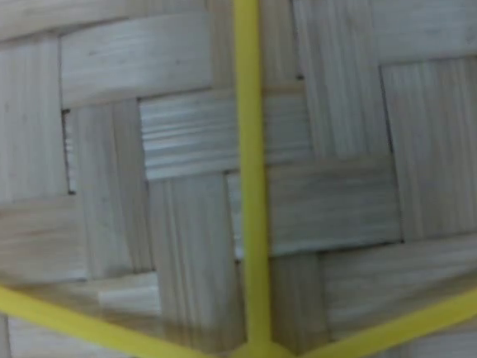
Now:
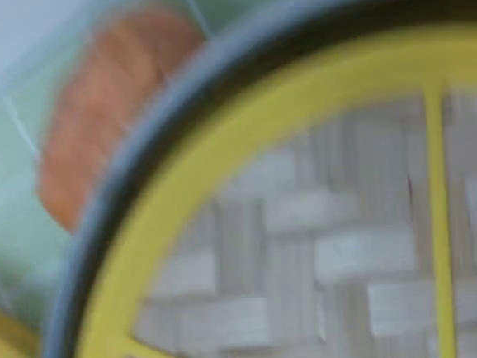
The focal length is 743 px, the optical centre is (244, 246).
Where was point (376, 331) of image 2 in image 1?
[153, 176]
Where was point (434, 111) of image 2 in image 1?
out of view
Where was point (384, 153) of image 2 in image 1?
out of view
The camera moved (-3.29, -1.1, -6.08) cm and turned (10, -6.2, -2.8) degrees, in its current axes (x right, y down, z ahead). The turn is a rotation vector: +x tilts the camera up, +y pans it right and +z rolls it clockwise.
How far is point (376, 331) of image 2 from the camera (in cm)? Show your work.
In image 1: (153, 176)
Lens distortion: small
With the camera's turn undone = (153, 176) rotated by (-10, 6.2, 2.8) degrees = (234, 304)
Shift in x = 234 - 376 = -142 px
Pixels from centre = 234 - 244 = -10 px
Depth = (focal length × move right - pixels from centre × move ahead) / shift = (743 × (-3.29) - (-10) × (-6.08)) / (-142) = (-2444.47 - 60.8) / (-142) = -2505.27 / (-142) = 17.6 cm
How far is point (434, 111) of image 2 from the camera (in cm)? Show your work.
In image 1: out of view, so can't triangulate
Estimated depth ≈ 18.1 cm
